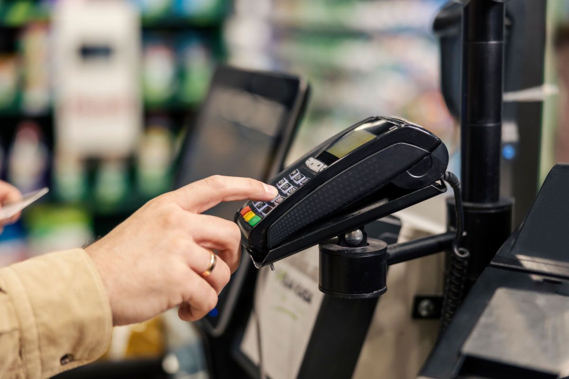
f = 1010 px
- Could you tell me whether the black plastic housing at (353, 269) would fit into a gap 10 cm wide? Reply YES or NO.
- YES
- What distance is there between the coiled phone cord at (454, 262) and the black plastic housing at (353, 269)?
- 12.2 cm
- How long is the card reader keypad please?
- 7.6 cm
